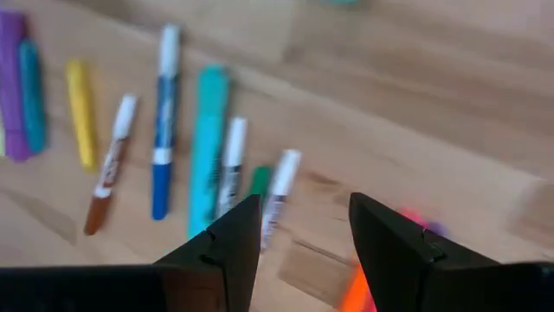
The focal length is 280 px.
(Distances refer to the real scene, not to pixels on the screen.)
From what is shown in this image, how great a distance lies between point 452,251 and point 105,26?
0.230m

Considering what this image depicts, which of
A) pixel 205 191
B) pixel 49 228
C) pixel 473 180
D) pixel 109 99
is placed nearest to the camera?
pixel 473 180

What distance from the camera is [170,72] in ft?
0.572

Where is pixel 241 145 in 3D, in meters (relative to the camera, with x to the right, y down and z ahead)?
(-0.025, -0.007, 0.175)

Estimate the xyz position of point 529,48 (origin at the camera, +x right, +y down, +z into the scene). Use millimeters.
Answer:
(109, -48, 123)

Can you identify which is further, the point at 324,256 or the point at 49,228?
the point at 49,228

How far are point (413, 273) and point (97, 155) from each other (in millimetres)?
242

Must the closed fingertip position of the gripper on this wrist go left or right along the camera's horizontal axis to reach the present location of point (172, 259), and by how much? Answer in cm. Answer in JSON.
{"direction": "left", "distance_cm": 3.4}

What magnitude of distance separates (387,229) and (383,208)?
16mm

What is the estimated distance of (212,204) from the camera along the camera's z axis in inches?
7.35

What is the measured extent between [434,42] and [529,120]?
5.7cm

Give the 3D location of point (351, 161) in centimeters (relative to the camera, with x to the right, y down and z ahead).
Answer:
(4.0, 0.3, 16.2)

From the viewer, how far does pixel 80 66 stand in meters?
0.200

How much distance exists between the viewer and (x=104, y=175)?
0.704 ft

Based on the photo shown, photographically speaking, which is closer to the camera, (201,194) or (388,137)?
(388,137)

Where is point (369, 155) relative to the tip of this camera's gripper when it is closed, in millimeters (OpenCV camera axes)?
(38, -19, 49)

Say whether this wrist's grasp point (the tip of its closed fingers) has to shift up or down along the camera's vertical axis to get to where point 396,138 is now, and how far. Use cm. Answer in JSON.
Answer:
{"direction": "up", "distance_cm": 2.8}

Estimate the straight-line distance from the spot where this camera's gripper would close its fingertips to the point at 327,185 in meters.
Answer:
0.063

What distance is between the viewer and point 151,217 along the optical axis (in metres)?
0.211

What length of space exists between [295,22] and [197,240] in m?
0.126

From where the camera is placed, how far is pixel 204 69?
16.3 cm

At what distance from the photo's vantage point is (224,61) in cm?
16.9

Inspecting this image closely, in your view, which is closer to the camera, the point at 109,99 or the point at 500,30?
the point at 500,30

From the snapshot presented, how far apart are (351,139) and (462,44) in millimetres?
68

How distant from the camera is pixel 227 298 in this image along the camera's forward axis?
0.062 meters

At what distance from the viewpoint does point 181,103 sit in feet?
0.612

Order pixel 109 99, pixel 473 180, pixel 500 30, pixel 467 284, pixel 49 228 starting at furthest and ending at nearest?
pixel 49 228, pixel 109 99, pixel 473 180, pixel 500 30, pixel 467 284
